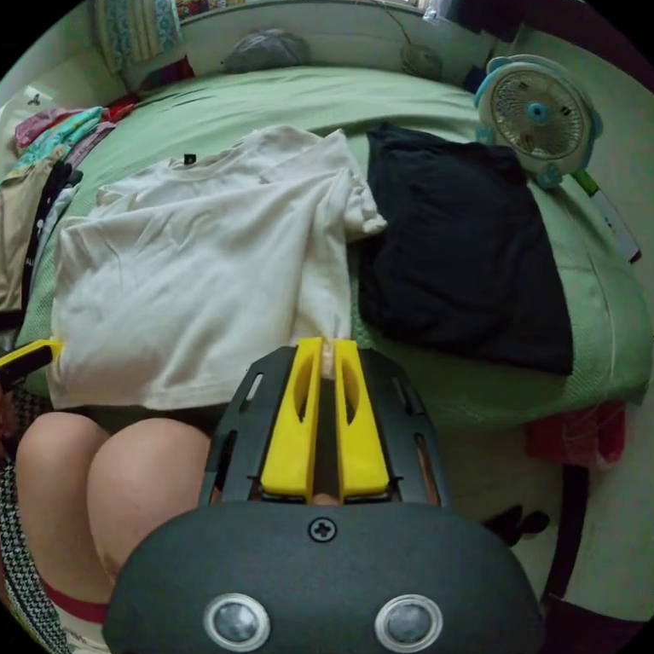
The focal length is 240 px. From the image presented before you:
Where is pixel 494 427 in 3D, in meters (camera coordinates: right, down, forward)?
(0.222, 0.127, 0.249)

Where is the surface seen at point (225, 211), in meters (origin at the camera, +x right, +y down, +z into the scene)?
(-0.124, -0.143, 0.261)

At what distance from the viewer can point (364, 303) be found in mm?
221

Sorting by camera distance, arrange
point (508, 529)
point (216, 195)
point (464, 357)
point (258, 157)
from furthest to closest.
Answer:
1. point (508, 529)
2. point (258, 157)
3. point (216, 195)
4. point (464, 357)

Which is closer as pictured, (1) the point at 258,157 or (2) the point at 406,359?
(2) the point at 406,359

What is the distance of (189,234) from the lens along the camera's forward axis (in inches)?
10.04

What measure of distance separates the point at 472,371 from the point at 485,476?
2.353 ft

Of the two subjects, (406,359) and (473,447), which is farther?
(473,447)

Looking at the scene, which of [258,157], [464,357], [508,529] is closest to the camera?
[464,357]

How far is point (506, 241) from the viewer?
0.901ft

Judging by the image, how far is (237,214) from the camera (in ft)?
0.848

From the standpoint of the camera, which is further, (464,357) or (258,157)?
(258,157)

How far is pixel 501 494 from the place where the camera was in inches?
22.80

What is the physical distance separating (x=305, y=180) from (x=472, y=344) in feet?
0.880

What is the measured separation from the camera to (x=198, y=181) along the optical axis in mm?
305

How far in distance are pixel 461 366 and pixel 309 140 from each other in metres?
0.396

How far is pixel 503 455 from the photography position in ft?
2.083

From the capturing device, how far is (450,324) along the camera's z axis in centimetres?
21.4

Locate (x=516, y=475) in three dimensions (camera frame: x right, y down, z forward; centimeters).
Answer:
(71.1, 53.2, 60.4)

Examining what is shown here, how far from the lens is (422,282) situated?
0.228 metres

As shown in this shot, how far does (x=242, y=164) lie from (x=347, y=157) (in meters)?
0.158

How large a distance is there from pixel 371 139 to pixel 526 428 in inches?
40.95

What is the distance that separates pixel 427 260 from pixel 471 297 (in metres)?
0.062
